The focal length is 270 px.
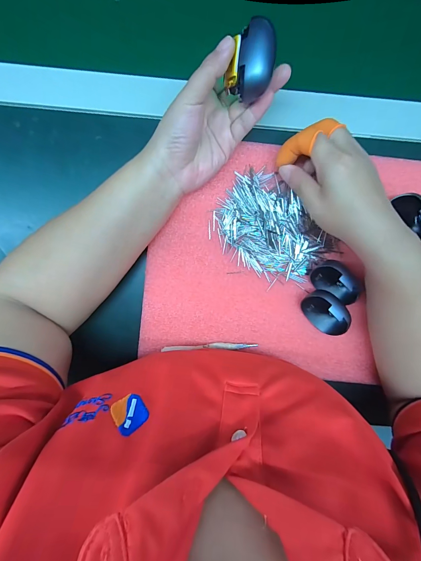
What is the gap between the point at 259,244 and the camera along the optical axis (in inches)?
12.05

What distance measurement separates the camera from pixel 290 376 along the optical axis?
24.3cm

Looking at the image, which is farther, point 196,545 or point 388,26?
point 388,26

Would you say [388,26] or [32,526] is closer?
[32,526]

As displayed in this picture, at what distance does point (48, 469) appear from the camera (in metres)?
0.146

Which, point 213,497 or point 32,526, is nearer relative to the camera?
point 32,526

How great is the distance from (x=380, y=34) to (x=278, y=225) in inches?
56.94

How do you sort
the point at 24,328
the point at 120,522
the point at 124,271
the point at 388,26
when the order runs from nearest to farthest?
the point at 120,522, the point at 24,328, the point at 124,271, the point at 388,26

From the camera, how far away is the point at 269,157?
0.300 metres

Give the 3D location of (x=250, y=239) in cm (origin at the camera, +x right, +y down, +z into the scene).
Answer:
(4.6, -4.7, 30.5)

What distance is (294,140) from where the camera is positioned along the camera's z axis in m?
0.262

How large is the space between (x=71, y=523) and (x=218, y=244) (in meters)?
0.250

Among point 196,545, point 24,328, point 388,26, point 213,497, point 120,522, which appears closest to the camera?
point 120,522

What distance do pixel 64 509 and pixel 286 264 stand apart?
272 mm

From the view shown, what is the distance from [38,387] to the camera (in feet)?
0.676

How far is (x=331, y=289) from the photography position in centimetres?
31.1

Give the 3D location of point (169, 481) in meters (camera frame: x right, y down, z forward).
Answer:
(-0.022, 0.108, 0.144)

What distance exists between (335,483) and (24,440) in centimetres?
19.1

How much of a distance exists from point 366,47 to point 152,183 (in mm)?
1531

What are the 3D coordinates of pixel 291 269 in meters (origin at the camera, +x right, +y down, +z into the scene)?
(0.093, -0.012, 0.311)

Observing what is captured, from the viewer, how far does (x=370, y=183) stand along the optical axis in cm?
24.0

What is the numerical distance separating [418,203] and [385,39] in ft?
4.542

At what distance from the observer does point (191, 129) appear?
243mm
